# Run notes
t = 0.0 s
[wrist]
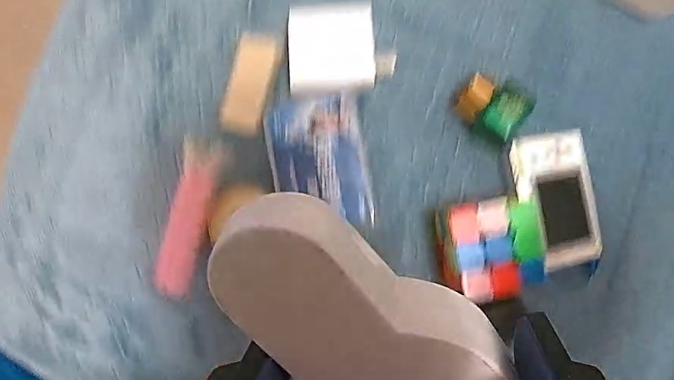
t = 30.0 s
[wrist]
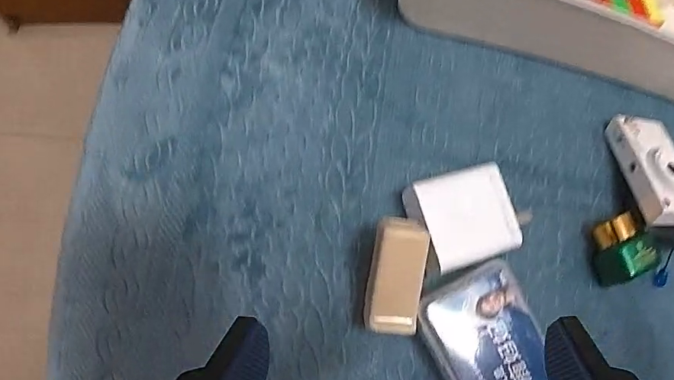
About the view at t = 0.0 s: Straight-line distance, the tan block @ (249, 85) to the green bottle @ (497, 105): 16.0 cm.
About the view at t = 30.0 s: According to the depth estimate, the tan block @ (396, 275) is 23.7 cm from the camera.
